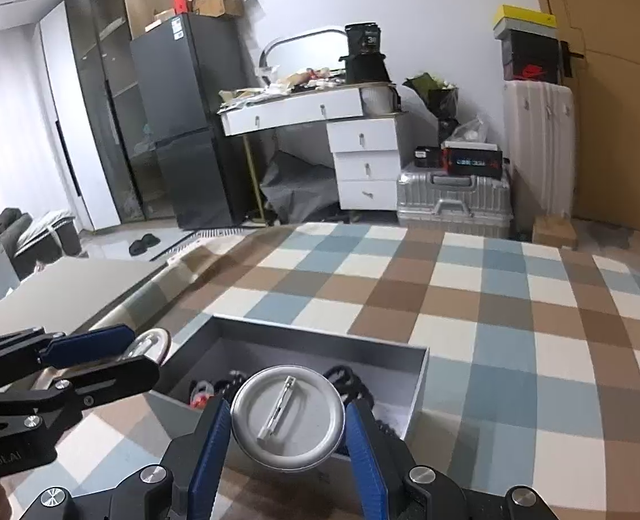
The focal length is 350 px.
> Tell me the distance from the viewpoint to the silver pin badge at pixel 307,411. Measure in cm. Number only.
11.7
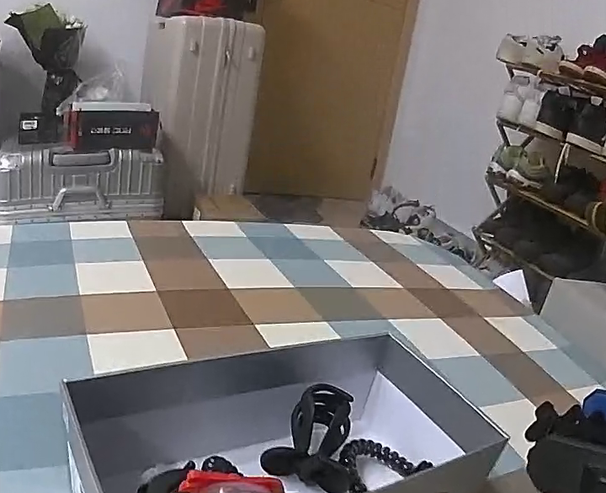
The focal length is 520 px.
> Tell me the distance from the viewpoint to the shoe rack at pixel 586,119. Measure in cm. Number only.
132.5
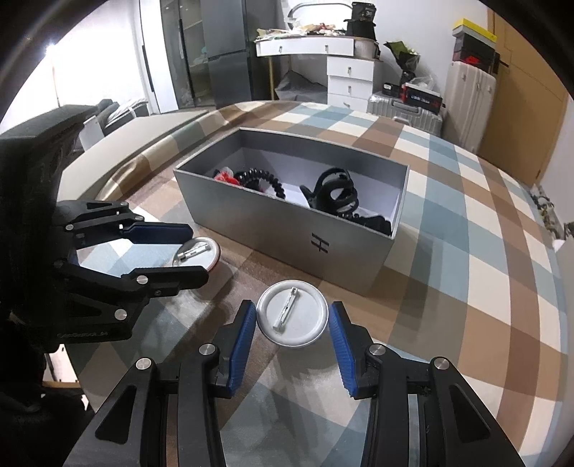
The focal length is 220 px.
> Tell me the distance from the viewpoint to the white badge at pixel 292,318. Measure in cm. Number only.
12.1
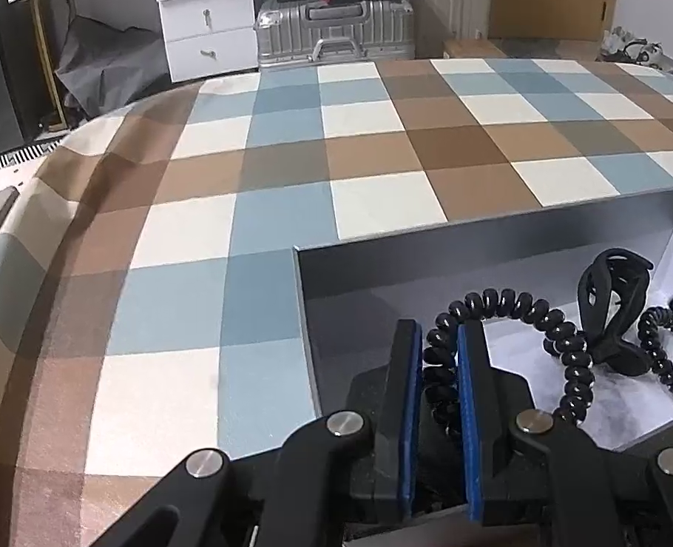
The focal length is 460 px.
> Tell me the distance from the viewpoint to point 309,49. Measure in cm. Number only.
120.9
